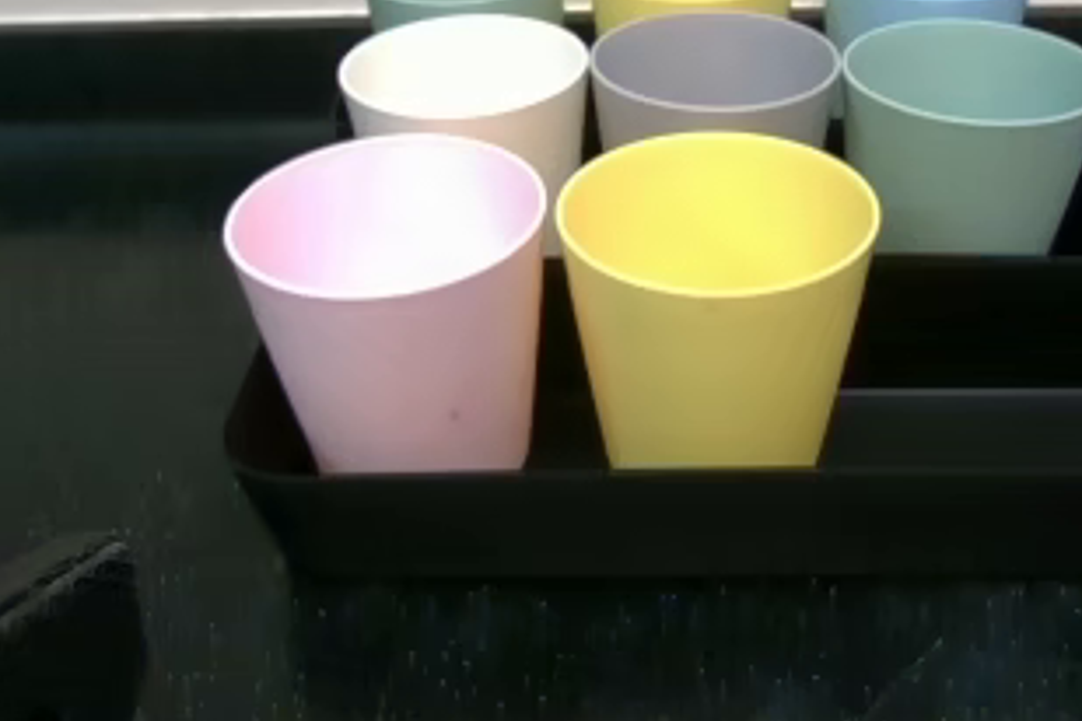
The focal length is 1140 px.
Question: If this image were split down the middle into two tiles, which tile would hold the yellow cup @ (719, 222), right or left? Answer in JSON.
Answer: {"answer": "right"}

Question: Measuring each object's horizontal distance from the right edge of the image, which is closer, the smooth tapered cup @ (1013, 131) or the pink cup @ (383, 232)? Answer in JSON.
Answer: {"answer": "the smooth tapered cup"}

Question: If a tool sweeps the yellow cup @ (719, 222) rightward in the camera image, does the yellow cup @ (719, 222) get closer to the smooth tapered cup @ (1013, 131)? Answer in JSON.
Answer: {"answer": "yes"}

